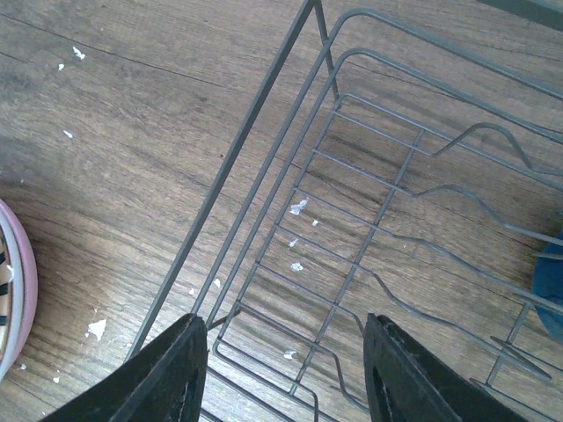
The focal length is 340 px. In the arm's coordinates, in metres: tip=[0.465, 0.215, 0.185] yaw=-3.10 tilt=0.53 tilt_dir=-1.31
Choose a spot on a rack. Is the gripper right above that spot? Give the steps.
Rack: at (373, 230)
Where the gripper would land: (312, 273)
Error right in the picture: about 0.042 m
Error up in the picture: about 0.031 m
Picture right, in the arm's axes = (cos(yaw), sin(yaw)) = (cos(-3.10), sin(-3.10)) = (-0.999, -0.042)
Picture up, in the arm's axes = (-sin(yaw), cos(yaw)) = (0.042, -0.999)
Move = error right * picture right + error up * picture up = 0.042 * (-0.999, -0.042) + 0.031 * (0.042, -0.999) = (-0.041, -0.033) m
New position = tip + move = (0.465, 0.215) + (-0.041, -0.033) = (0.424, 0.182) m
Length of the move = sqrt((-0.041)^2 + (-0.033)^2) = 0.053 m
Lined up (within 0.02 m)? 0.053 >= 0.02, so no
